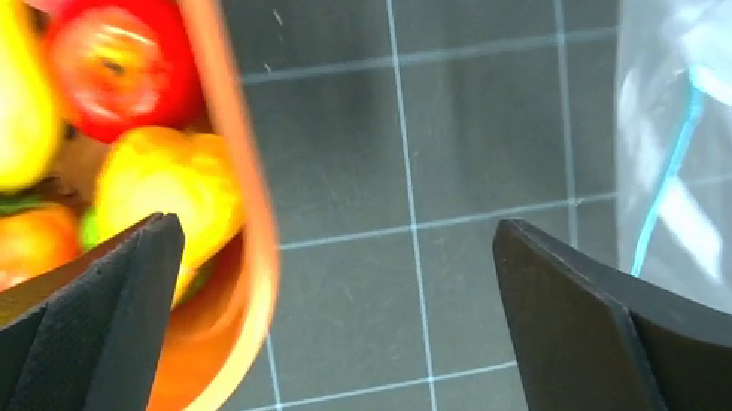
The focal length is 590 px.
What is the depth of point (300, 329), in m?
0.388
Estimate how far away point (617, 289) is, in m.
0.095
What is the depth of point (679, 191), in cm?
40.4
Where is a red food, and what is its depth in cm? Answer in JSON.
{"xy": [118, 52], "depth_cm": 27.0}
